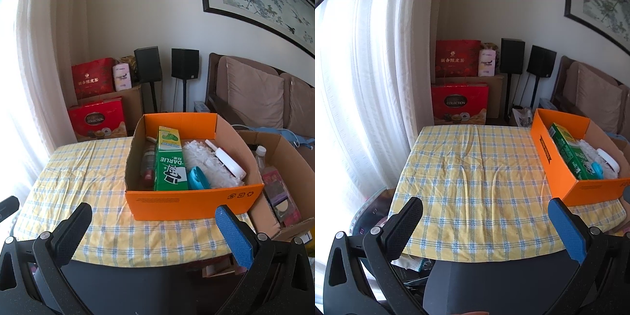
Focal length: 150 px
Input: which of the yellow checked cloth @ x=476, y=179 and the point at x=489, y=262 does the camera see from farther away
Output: the yellow checked cloth @ x=476, y=179
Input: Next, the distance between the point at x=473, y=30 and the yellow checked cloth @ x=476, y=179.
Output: 1047 millimeters
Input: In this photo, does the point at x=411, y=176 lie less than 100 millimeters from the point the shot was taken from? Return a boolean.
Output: false
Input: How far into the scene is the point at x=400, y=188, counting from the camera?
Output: 319 millimeters
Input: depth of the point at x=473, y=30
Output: 781 millimeters
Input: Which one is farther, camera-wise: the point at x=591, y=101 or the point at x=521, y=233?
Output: the point at x=591, y=101
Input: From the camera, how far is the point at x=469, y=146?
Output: 426 millimeters
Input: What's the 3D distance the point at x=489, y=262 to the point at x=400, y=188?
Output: 248 millimeters
